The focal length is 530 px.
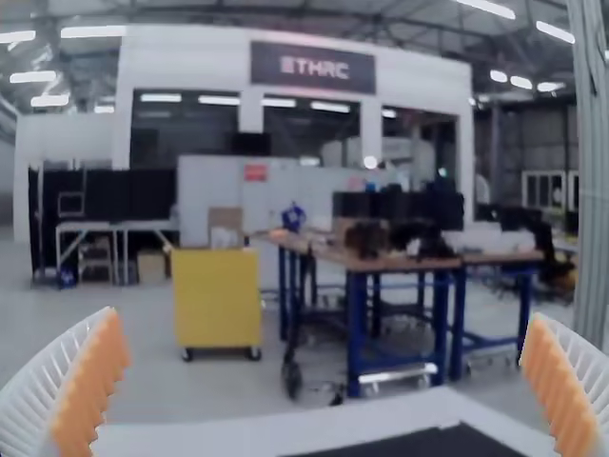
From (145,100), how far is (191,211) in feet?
5.655

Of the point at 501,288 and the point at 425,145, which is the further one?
the point at 425,145

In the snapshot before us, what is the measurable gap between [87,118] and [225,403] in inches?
209.97

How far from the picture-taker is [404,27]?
7564 millimetres

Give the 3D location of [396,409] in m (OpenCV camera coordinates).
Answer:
(0.178, 0.448, 1.300)

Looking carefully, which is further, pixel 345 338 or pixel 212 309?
pixel 345 338

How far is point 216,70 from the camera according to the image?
680.9cm

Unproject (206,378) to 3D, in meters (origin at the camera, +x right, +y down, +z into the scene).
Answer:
(-0.919, 1.054, 3.740)

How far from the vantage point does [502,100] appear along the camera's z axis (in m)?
8.016

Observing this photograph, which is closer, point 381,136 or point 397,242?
point 397,242

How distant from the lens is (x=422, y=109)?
303.71 inches

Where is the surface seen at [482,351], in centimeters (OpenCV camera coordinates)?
(128.6, 94.5, 412.2)

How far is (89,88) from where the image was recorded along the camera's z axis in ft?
22.881

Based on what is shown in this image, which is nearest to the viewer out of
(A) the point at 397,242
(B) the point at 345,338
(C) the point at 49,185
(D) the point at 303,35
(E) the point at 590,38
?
(E) the point at 590,38

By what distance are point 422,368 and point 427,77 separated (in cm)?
538.8

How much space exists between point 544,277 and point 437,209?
3528mm

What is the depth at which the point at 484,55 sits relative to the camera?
25.811 feet

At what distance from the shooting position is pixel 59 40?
6.561 metres

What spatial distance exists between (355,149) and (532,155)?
2.960 metres

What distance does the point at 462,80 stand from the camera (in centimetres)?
784.9

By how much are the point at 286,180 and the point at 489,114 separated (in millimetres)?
3601

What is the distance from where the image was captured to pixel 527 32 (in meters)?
7.322

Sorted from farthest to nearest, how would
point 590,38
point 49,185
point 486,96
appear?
point 486,96
point 49,185
point 590,38
